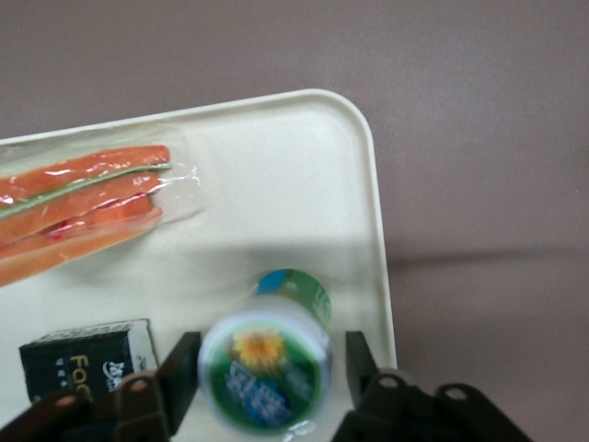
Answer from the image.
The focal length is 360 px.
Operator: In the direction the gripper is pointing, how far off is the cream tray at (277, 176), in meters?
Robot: around 0.070 m
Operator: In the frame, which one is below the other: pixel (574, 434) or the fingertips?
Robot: pixel (574, 434)
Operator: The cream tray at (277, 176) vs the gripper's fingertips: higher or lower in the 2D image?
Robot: higher
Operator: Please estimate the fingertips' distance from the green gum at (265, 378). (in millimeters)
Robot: around 19 mm
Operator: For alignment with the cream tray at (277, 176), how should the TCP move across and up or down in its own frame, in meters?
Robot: left by 0.003 m / up by 0.072 m
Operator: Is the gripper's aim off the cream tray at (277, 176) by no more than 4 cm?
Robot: no
